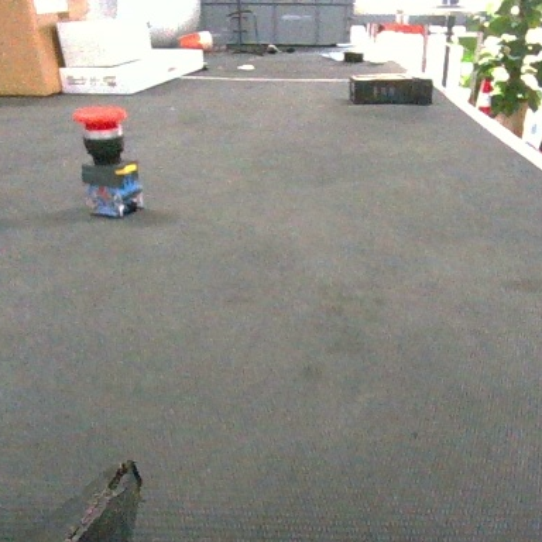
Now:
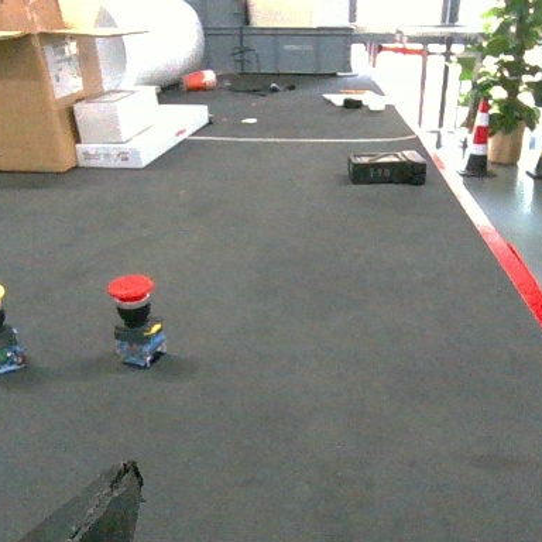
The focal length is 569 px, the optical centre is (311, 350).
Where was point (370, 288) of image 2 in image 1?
[376, 170]
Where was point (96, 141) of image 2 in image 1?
[81, 65]
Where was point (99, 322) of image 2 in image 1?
[69, 187]
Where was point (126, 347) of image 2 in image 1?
[96, 194]
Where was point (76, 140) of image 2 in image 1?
[60, 63]
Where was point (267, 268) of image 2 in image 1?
[262, 156]
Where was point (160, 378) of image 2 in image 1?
[134, 225]
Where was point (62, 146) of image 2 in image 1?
[44, 64]
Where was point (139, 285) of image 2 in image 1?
[109, 112]
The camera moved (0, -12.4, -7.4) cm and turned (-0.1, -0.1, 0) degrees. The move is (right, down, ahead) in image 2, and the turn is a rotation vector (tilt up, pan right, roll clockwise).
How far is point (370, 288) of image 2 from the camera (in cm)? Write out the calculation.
Match in image 1: (376, 170)
Lens distortion: small
Corrected for the turn = (376, 170) rotated by (0.1, 0.1, 0) degrees = (377, 169)
Disparity in y = 169 - 288 = -119 px
Pixels from centre = 169 - 350 = -181 px
Depth = (focal length · move down - pixels from centre · move ahead) / disparity = (569 · (-12.4) - (-181) · (-7.4)) / (-119) = (-7055.6 - 1339.4) / (-119) = -8395 / (-119) = 70.5 cm
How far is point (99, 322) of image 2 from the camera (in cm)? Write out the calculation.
Match in image 1: (69, 187)
Lens distortion: small
Corrected for the turn = (69, 187) rotated by (0.1, 0.1, 0) degrees = (70, 186)
Disparity in y = 186 - 322 = -136 px
Pixels from centre = 186 - 350 = -164 px
Depth = (focal length · move down - pixels from centre · move ahead) / disparity = (569 · (-12.4) - (-164) · (-7.4)) / (-136) = (-7055.6 - 1213.6) / (-136) = -8269.2 / (-136) = 60.8 cm
